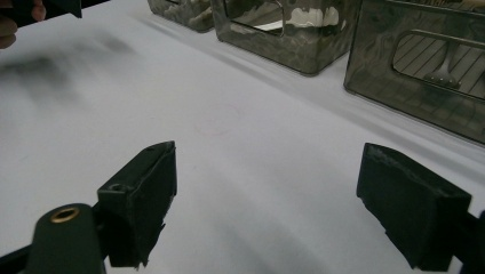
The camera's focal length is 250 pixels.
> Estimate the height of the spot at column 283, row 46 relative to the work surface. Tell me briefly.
Its height is 1 inch.
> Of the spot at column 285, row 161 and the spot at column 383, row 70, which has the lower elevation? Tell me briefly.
It's the spot at column 285, row 161.
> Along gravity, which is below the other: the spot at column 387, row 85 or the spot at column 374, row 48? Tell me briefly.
It's the spot at column 387, row 85.
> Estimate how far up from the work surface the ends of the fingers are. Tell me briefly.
I'd estimate 2 inches.
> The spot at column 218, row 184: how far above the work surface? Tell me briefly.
It's 0 inches up.
